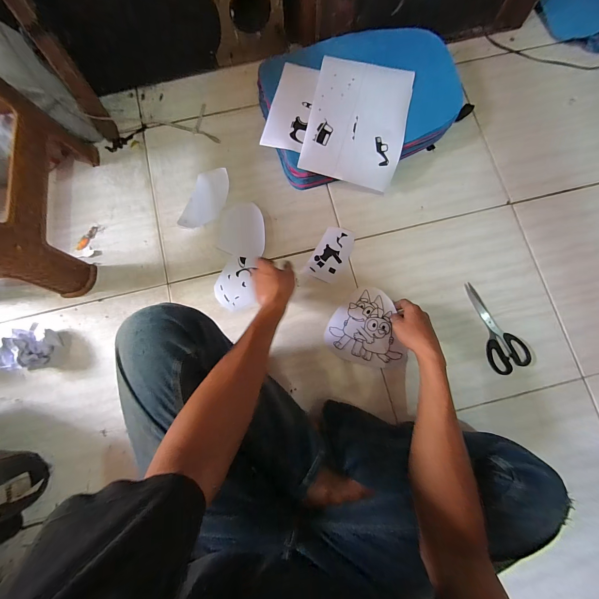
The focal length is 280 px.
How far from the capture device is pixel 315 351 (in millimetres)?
594

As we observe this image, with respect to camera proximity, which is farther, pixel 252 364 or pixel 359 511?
pixel 359 511

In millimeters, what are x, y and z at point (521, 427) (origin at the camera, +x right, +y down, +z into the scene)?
(439, 253, 561)

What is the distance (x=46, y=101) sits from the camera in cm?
58.5

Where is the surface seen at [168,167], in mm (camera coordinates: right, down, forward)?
(-307, -309, 667)

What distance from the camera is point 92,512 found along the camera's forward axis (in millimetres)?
229

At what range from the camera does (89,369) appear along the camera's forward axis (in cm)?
59.0

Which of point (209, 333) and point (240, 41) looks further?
point (240, 41)

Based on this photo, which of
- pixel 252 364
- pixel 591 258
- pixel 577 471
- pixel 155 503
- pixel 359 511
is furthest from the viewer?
pixel 591 258

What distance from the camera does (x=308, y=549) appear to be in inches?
15.87

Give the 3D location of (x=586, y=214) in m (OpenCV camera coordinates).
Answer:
(0.644, -0.191, 0.637)

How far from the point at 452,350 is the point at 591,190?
47.9 cm

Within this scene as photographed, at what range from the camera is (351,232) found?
0.65 metres

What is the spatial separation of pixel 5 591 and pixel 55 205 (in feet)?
2.36

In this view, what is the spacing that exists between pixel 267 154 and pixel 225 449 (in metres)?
0.63

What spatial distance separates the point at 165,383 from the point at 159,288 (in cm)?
32.0

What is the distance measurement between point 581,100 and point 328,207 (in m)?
0.70

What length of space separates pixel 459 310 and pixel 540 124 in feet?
1.77

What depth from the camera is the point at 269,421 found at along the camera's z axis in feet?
1.51

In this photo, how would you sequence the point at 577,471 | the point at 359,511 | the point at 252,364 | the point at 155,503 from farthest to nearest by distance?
1. the point at 577,471
2. the point at 359,511
3. the point at 252,364
4. the point at 155,503

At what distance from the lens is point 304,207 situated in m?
0.66

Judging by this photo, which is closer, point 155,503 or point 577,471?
point 155,503

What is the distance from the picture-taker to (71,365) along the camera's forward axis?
59.2cm
